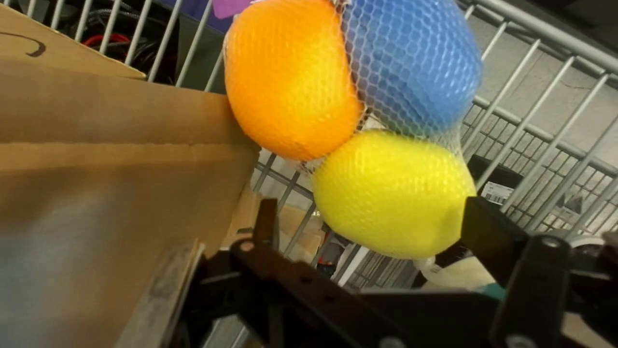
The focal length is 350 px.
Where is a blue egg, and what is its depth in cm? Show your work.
Pixel: (411, 44)
Edges: (351, 67), (482, 67)
Span in pixels = 482 - 351 = 131 px
True span ≈ 5.8 cm
Distance from the camera = focal length * true span / span in pixels = 350 * 5.8 / 131 = 15.5 cm
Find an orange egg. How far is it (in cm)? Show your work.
Pixel: (297, 107)
Edges: (227, 95), (348, 64)
Span in pixels = sqrt((348 - 227)^2 + (95 - 64)^2) = 125 px
True span ≈ 6.3 cm
Distance from the camera = focal length * true span / span in pixels = 350 * 6.3 / 125 = 17.6 cm
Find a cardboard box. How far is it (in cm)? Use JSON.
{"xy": [129, 153], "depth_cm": 15.3}
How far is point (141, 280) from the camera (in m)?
0.194
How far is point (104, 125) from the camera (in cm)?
13.9
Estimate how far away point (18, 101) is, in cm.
11.3
